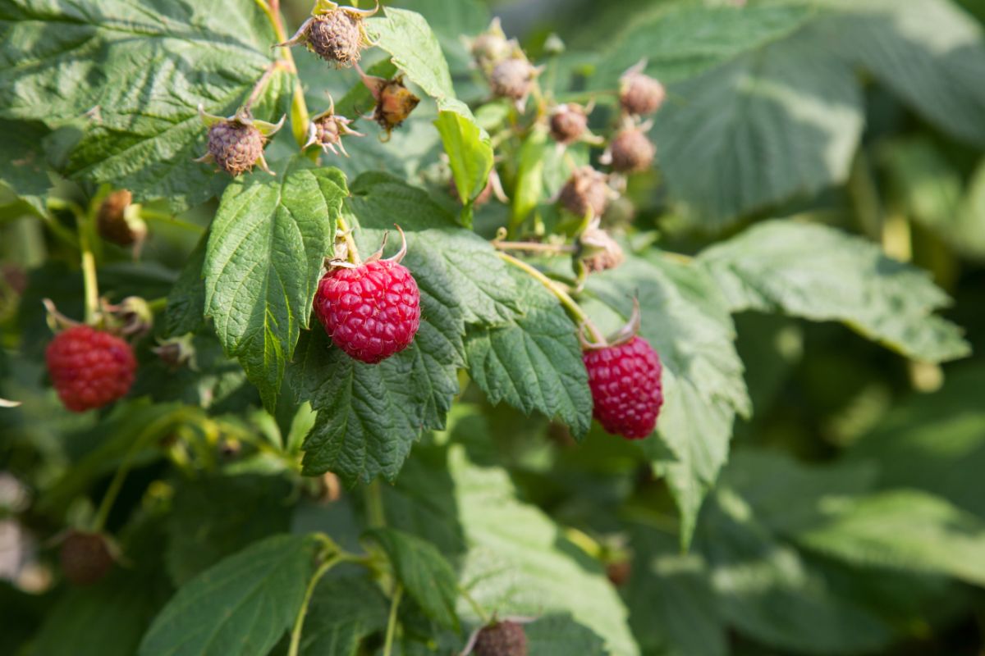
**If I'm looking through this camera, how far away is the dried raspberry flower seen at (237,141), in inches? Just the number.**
10.3

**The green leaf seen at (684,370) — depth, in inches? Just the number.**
12.0

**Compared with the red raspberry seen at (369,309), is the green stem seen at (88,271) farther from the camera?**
yes

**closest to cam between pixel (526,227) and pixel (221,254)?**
pixel (221,254)

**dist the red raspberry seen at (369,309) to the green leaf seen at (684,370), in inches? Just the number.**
3.3

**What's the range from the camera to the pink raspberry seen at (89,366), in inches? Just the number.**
11.6

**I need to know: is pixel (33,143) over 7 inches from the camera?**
yes

